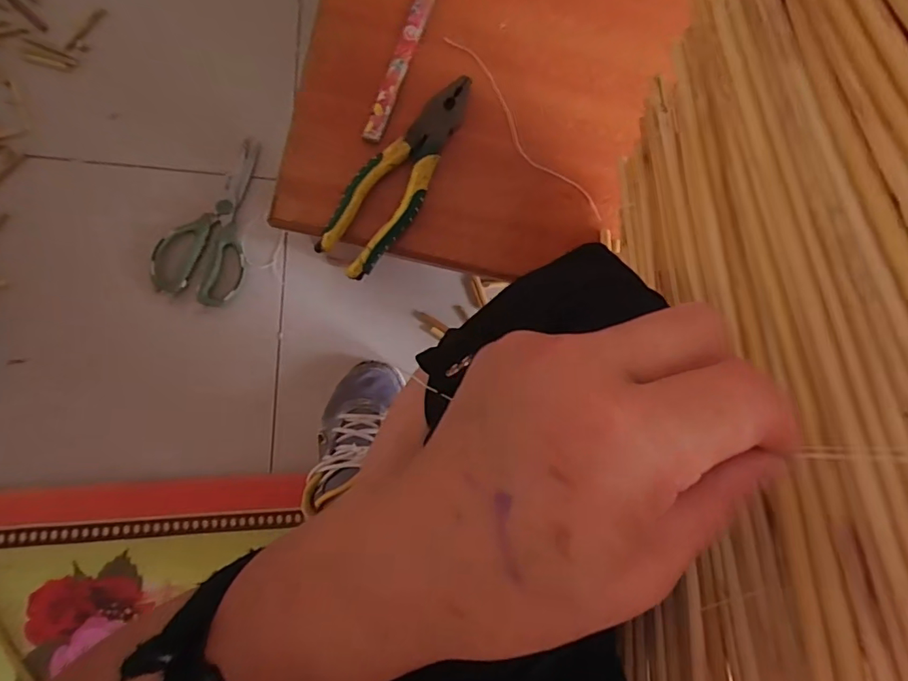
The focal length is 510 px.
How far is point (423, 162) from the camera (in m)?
0.41
